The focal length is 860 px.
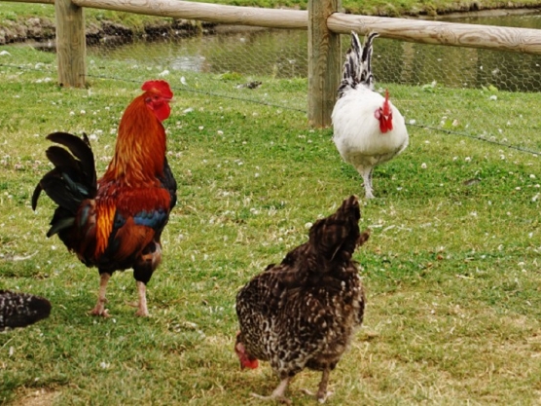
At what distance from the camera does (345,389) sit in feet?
14.7

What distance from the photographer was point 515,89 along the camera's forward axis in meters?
15.1

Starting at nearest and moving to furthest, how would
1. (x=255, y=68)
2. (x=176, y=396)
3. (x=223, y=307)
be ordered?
1. (x=176, y=396)
2. (x=223, y=307)
3. (x=255, y=68)

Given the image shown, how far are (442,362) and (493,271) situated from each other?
1371 millimetres

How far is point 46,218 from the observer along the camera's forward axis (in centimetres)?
714

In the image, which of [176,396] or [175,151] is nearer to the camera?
[176,396]

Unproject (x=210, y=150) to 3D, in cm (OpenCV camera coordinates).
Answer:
(-63, -56, 918)

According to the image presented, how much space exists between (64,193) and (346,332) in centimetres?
192

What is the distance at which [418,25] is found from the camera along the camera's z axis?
347 inches

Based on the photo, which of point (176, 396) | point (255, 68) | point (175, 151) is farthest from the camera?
point (255, 68)

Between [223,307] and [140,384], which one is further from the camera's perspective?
[223,307]

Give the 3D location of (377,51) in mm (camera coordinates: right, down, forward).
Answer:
(2075, -2957, 16771)

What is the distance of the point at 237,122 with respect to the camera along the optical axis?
408 inches

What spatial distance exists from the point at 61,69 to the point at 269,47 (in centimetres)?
725

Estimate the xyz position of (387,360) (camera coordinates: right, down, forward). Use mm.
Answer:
(664, 892, 4872)

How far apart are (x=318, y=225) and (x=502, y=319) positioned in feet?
5.97

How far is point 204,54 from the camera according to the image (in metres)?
18.3

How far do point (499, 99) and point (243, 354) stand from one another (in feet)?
29.4

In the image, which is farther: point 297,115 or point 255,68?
point 255,68

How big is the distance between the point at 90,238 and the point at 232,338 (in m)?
1.02

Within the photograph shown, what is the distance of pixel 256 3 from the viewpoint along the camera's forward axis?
25041mm

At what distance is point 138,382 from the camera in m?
4.57

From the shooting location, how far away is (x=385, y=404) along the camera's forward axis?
4343 millimetres
